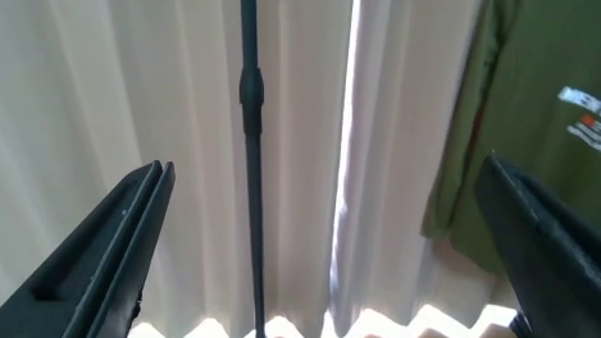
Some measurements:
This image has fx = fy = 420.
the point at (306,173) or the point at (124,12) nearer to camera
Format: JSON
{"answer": "point at (124,12)"}
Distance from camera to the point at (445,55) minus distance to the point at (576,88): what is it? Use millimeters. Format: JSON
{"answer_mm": 117}
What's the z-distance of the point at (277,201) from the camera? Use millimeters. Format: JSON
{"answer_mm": 905}
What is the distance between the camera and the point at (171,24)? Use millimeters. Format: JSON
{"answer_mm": 677}
